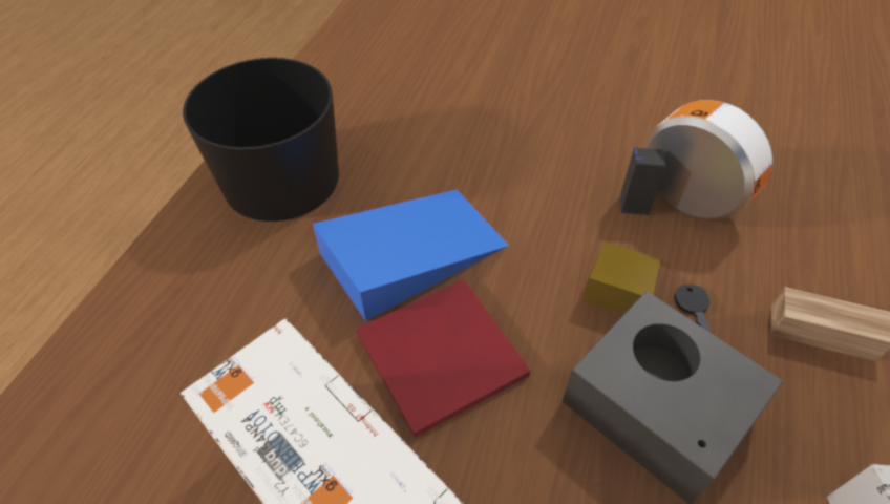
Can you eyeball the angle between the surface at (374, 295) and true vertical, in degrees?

0

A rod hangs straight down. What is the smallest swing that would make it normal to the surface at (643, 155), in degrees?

0

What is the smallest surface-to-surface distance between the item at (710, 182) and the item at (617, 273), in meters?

0.048

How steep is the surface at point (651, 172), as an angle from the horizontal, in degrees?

90

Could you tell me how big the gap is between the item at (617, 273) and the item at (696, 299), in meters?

0.015

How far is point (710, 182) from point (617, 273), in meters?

0.099

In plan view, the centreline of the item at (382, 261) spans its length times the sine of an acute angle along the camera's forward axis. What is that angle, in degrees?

33

